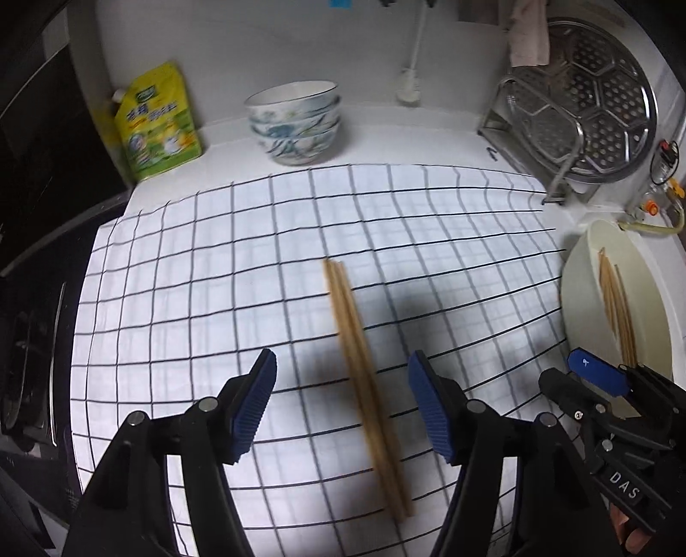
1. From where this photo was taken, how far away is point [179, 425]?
approx. 65 mm
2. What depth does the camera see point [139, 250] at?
approx. 241 mm
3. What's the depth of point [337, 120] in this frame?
approx. 279 mm
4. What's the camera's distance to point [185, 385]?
approx. 184 mm
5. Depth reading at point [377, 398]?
approx. 192 mm
